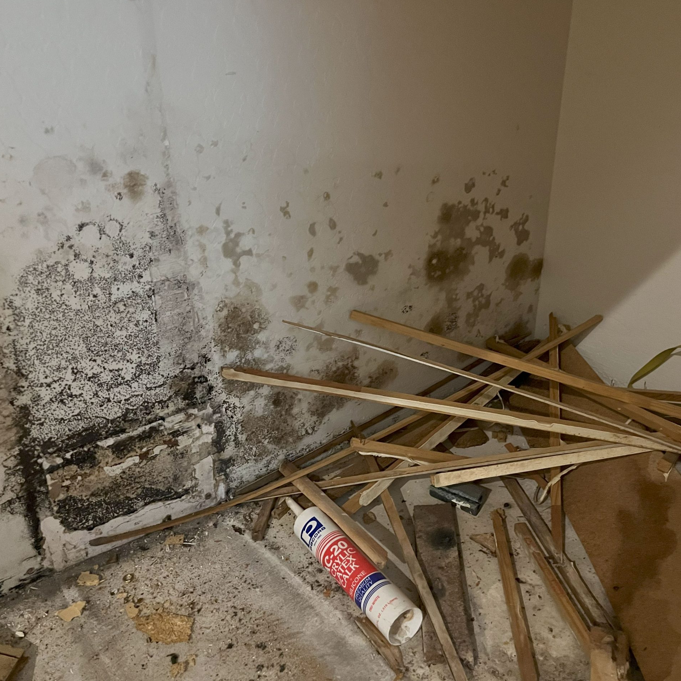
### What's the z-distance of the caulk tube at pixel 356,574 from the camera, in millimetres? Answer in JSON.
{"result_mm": 1078}

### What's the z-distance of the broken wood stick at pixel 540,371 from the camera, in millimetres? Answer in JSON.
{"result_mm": 1300}

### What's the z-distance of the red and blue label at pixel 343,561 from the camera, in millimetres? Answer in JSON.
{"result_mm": 1099}

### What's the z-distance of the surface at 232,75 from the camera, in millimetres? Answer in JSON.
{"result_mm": 1001}

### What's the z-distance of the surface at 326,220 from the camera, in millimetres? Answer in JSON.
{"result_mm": 1178}

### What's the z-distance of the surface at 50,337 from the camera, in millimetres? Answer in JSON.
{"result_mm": 997}

